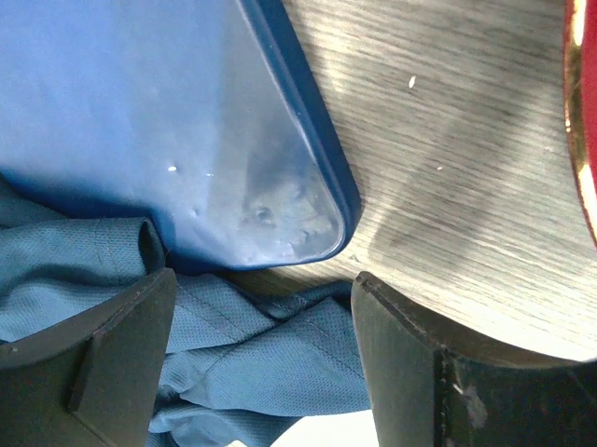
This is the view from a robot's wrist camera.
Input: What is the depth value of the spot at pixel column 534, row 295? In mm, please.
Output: roughly 141mm
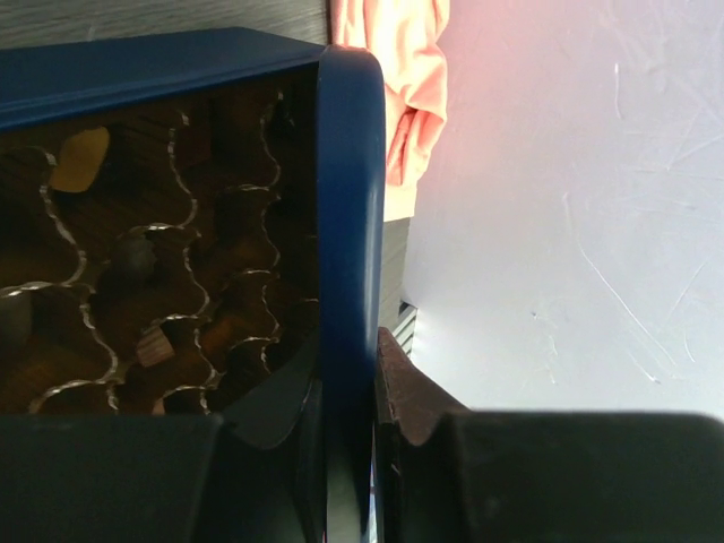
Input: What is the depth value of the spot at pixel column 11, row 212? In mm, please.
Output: roughly 143mm
